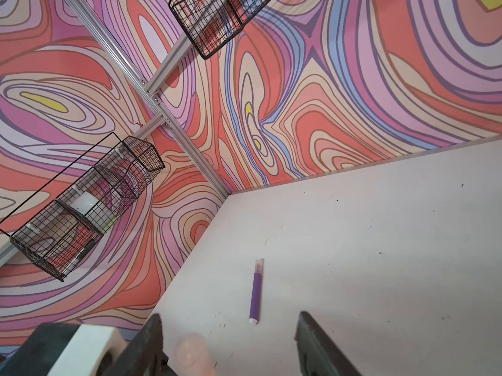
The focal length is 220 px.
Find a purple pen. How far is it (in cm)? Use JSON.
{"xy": [255, 291], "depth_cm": 44.3}
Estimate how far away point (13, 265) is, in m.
0.537
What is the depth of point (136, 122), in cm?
75.7
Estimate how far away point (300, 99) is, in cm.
53.5
